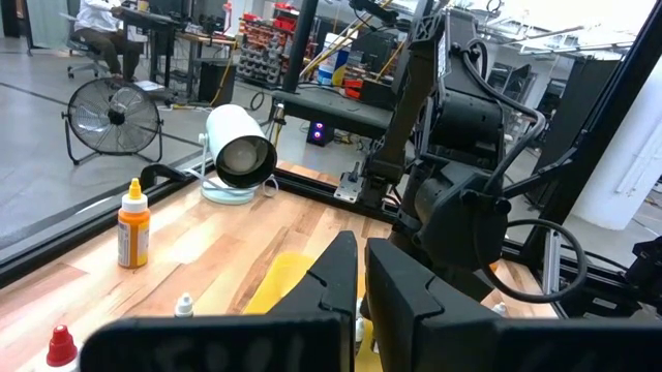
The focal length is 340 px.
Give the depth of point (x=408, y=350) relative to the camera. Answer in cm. 6 cm.
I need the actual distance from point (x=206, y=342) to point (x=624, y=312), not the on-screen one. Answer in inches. 39 in.
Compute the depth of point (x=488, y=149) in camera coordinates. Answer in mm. 311 mm.
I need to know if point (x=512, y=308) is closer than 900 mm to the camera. Yes.
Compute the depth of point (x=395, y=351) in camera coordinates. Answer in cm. 7 cm.
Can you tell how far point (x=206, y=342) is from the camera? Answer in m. 0.03 m.
